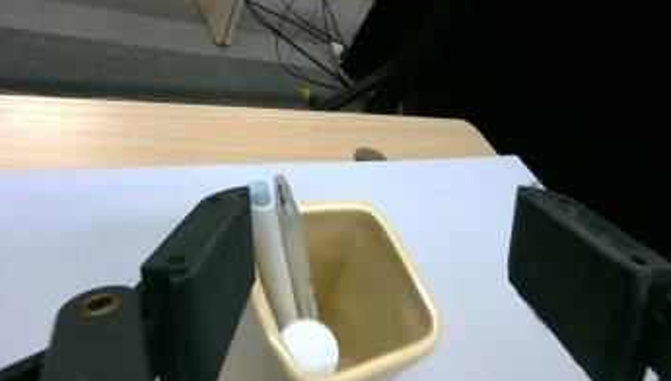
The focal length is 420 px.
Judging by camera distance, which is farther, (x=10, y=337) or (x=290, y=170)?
(x=290, y=170)

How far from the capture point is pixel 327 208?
0.699 ft

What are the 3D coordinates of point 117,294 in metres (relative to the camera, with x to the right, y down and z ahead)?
(-0.034, 0.016, 0.066)

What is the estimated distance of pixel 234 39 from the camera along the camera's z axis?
5.919 ft

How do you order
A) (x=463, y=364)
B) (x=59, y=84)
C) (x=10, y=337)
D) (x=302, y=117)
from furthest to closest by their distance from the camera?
1. (x=59, y=84)
2. (x=302, y=117)
3. (x=463, y=364)
4. (x=10, y=337)

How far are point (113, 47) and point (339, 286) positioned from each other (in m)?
1.510

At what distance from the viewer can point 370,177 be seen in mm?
430

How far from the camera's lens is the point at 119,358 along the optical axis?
0.053 metres

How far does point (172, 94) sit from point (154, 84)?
0.212 feet

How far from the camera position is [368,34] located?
1.589 meters

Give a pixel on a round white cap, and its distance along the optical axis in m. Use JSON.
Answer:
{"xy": [312, 346], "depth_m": 0.166}

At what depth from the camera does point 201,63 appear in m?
1.596

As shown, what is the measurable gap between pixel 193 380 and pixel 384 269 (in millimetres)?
158

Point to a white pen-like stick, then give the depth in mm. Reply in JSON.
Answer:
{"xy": [271, 251], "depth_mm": 177}

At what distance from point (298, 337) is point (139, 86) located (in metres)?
1.423

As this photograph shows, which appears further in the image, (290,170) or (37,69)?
(37,69)

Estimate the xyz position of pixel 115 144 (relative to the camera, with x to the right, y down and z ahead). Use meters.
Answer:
(-0.179, -0.037, 0.348)

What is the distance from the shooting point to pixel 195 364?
70 mm

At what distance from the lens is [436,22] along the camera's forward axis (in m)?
1.325
